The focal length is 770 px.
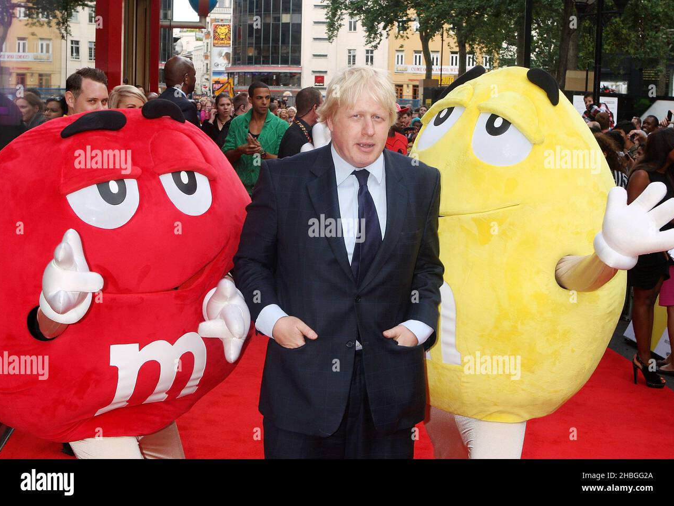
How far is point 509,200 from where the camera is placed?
2.81 metres

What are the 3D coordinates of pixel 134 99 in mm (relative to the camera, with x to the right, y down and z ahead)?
(-1075, -813, 4105)

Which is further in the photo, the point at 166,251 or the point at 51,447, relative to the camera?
the point at 51,447

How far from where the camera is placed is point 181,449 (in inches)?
124

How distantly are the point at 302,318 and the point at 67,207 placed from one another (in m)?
0.87

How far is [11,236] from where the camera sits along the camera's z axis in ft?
8.35

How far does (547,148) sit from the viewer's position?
285 cm

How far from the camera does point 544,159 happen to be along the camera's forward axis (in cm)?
284

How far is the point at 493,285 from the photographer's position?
110 inches

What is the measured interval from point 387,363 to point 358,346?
0.10 m

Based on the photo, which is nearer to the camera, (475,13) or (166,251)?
(166,251)

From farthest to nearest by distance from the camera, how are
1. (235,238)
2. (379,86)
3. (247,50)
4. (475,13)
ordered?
(247,50)
(475,13)
(235,238)
(379,86)

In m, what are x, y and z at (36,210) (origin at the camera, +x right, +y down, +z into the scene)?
(-0.99, -0.14, 2.55)

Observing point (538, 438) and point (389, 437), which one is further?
point (538, 438)

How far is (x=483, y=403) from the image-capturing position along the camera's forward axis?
287 cm

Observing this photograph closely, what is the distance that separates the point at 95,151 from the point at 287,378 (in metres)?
1.01

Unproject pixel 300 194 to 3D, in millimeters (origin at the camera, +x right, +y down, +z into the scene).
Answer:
(-112, -180, 2389)

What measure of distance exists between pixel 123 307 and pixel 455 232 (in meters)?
1.20

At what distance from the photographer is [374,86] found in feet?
7.76

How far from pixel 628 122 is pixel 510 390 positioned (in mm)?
8426

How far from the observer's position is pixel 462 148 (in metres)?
2.90

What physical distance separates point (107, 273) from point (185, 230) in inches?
11.6

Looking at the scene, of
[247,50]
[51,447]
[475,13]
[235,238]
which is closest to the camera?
[235,238]
